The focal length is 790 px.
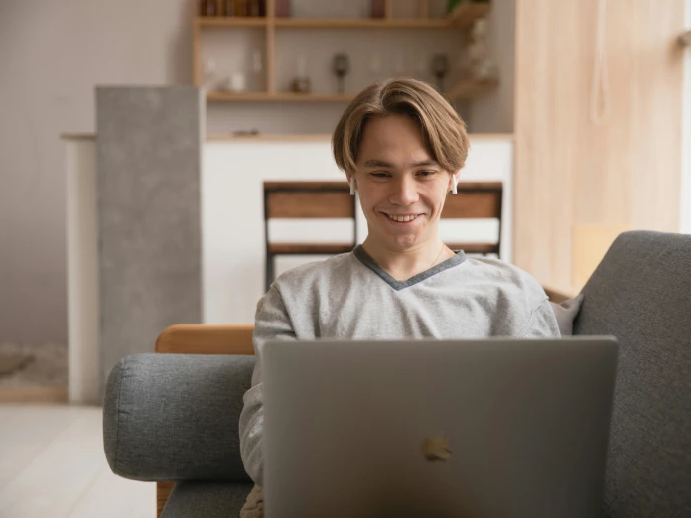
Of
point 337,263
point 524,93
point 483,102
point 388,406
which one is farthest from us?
point 483,102

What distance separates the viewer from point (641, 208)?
12.4 feet

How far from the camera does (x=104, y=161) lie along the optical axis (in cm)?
346

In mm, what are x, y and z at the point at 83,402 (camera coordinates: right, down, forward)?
(-1214, 666, 3659)

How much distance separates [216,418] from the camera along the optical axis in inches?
55.9

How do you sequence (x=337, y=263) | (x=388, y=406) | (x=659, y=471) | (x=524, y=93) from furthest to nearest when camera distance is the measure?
(x=524, y=93) → (x=337, y=263) → (x=659, y=471) → (x=388, y=406)

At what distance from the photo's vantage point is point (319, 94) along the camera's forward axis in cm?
534

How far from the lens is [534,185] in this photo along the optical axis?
377cm

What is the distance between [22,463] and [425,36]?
12.9ft

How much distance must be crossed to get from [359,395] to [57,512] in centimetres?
183

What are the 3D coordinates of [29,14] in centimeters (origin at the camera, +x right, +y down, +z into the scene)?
(-215, -167, 537)

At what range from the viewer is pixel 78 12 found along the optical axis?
5361 millimetres

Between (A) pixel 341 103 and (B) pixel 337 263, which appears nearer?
(B) pixel 337 263

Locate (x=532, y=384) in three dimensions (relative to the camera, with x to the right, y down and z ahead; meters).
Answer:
(0.20, 0.13, 0.84)

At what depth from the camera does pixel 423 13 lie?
17.7 feet

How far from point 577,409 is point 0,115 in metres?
5.32

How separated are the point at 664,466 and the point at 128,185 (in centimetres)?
285

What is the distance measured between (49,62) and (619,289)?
4889 millimetres

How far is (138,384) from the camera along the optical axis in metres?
1.41

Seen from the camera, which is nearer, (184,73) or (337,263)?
(337,263)

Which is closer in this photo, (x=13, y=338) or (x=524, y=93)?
(x=524, y=93)

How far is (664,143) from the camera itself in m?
3.74

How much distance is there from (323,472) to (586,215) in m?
3.19
